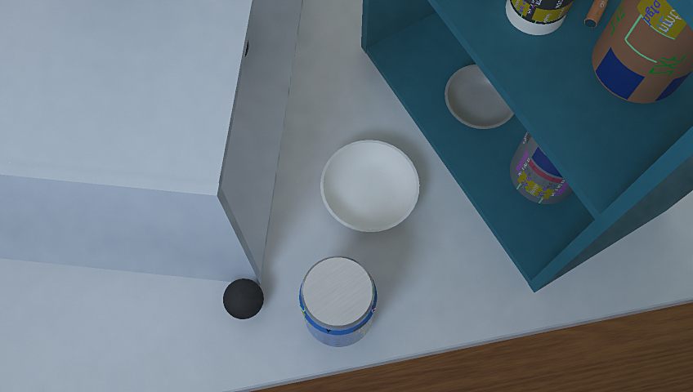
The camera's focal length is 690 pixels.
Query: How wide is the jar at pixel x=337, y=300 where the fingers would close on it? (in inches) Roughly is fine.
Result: 3 inches
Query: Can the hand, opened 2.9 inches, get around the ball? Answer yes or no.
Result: yes
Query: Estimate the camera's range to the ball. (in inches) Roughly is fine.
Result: 26 inches
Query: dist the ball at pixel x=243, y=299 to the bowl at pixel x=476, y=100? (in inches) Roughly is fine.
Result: 13 inches
